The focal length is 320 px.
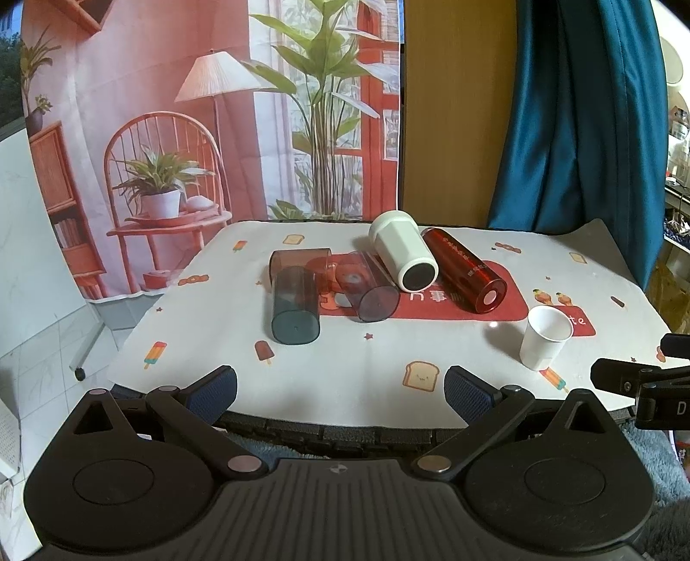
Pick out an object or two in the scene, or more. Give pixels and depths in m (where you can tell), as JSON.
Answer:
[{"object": "table", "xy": [345, 371], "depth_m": 0.382}, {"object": "brown transparent cup", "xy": [301, 263]}, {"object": "dark grey-blue transparent cup", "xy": [295, 304]}, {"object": "white cylinder cup", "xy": [403, 255], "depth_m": 0.477}, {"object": "dark red cylinder", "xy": [466, 270], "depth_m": 0.463}, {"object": "purple-tinted transparent cup", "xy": [371, 287]}]

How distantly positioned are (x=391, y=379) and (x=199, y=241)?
2.627 feet

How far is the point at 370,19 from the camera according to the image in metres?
0.60

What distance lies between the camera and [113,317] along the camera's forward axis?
1.07 meters

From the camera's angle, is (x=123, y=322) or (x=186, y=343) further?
(x=123, y=322)

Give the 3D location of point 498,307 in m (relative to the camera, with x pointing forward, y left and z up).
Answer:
(0.468, -0.247, -0.024)

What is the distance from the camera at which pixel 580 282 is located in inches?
20.23

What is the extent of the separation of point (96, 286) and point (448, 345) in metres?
1.22

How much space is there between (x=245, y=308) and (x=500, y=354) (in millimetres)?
376

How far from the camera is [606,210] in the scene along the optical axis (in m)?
0.53

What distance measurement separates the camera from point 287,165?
82.6 cm

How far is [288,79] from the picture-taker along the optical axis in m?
0.68

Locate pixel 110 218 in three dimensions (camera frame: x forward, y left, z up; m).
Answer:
(0.836, 0.754, 0.242)

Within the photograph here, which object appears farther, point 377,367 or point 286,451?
point 377,367

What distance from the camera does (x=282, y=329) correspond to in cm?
40.2

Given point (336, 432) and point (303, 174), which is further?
point (303, 174)

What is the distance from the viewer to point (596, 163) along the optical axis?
1.604 feet

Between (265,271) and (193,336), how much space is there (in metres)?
0.19
